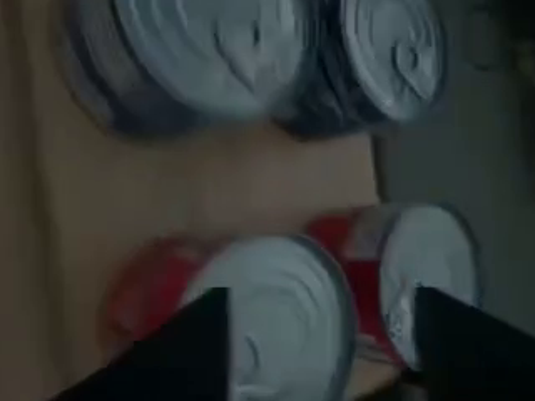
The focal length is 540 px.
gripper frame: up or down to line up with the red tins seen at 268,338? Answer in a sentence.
In the gripper's own frame, pointing straight at the red tins seen at 268,338 requires the gripper to move down.
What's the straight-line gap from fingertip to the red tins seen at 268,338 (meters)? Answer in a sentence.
The gap between the jaw tips and the red tins seen at 268,338 is about 0.097 m.
